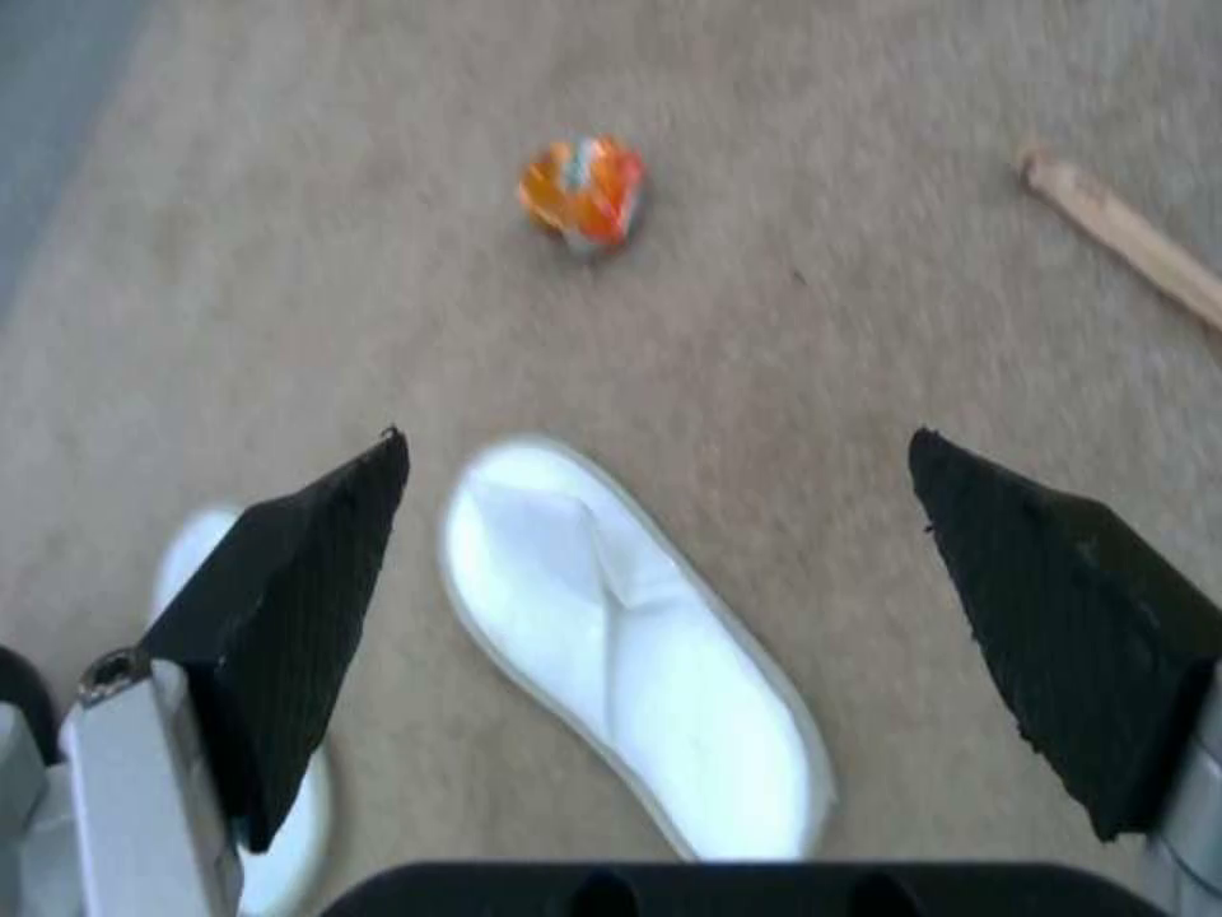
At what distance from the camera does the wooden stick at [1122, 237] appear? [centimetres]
Around 32cm
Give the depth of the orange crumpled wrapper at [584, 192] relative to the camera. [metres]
Around 0.44m
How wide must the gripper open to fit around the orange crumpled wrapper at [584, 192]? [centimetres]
Around 9cm
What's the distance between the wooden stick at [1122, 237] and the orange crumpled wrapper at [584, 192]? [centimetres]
Around 32cm
